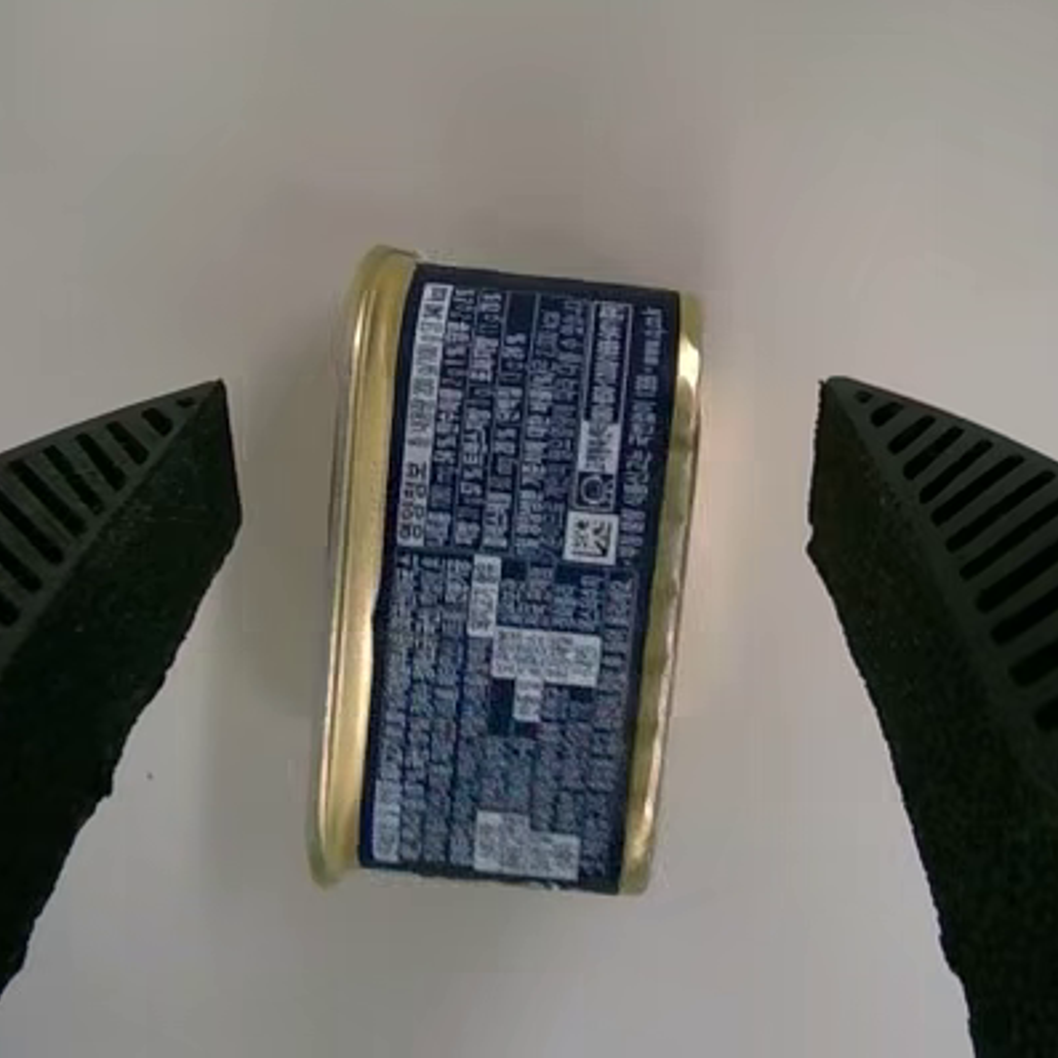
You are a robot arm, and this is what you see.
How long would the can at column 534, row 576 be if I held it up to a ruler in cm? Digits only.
8.9
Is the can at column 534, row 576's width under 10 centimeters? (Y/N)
Y
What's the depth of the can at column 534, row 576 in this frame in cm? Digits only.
14.8
